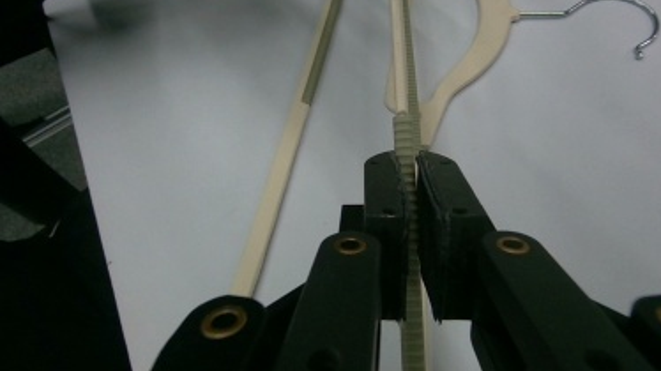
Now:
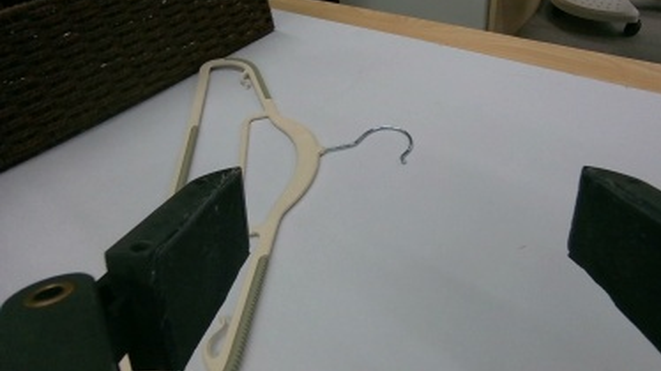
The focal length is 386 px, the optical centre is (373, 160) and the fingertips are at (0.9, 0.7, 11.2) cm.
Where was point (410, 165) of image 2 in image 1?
[648, 62]
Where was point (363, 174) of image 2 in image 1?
[572, 61]
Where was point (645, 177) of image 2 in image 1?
out of view
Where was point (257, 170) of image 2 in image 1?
[424, 26]
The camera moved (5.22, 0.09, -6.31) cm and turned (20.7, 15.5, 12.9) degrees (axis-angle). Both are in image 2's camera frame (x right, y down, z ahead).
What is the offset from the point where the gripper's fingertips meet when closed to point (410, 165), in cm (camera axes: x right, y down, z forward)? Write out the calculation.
In image 1: (648, 62)
Lens distortion: small
Corrected for the turn = (648, 62) rotated by (-20.7, -15.5, -12.9) degrees = (497, 168)
Disparity in x = 497 - 410 = 87 px
Pixels from centre = 497 - 373 = 124 px
Depth = (focal length * move right - pixels from centre * move ahead) / disparity = (386 * 5.22 - 124 * (-6.31)) / 87 = (2014.92 - (-782.44)) / 87 = 2797.36 / 87 = 32.2 cm
Right of the camera = (x - centre x) * depth / focal length = (410 - 373) * 32.2 / 386 = 3.1 cm
Down from the camera = (y - centre y) * depth / focal length = (165 - 160) * 32.2 / 386 = 0.4 cm
From the fingertips = (right, down, depth) - fingertips = (3.1, 0.4, 32.2) - (0.9, 0.7, 11.2) = (2.2, -0.3, 21.0) cm
Between the fingers? no
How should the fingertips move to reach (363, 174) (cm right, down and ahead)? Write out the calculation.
In image 1: (572, 61)
Lens distortion: small
Corrected for the turn = (572, 61) rotated by (-20.7, -15.5, -12.9) degrees = (440, 179)
Disparity in x = 440 - 363 = 77 px
Pixels from centre = 440 - 373 = 67 px
Depth = (focal length * move right - pixels from centre * move ahead) / disparity = (386 * 5.22 - 67 * (-6.31)) / 77 = (2014.92 - (-422.77)) / 77 = 2437.69 / 77 = 31.7 cm
Right of the camera = (x - centre x) * depth / focal length = (363 - 373) * 31.7 / 386 = -0.8 cm
Down from the camera = (y - centre y) * depth / focal length = (174 - 160) * 31.7 / 386 = 1.1 cm
From the fingertips = (right, down, depth) - fingertips = (-0.8, 1.1, 31.7) - (0.9, 0.7, 11.2) = (-1.7, 0.4, 20.5) cm
Between the fingers? no
